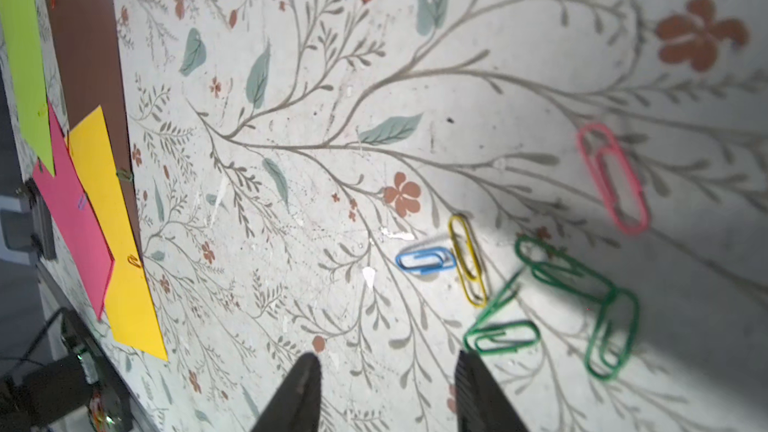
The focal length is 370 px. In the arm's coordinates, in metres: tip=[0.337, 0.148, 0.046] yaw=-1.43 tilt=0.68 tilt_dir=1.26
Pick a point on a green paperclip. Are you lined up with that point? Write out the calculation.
Green paperclip: pixel (488, 340)
Going straight down, the gripper lands at: (462, 304)
Offset right in the image ≈ 0.009 m
Offset up in the image ≈ -0.008 m
Image right, in the arm's axes = (cos(yaw), sin(yaw)) = (cos(-1.43), sin(-1.43)) = (0.140, -0.990)
Image up, in the arm's axes = (-sin(yaw), cos(yaw)) = (0.990, 0.140)
Move = offset right × image right + offset up × image up = 0.009 × (0.140, -0.990) + (-0.008) × (0.990, 0.140) = (-0.007, -0.010) m
Goal = tip + move = (0.337, 0.148) + (-0.007, -0.010) = (0.330, 0.138) m
Distance to move = √((-0.007)² + (-0.010)²) = 0.012 m
Lined up (within 0.02 m)? 0.012 < 0.02, so yes
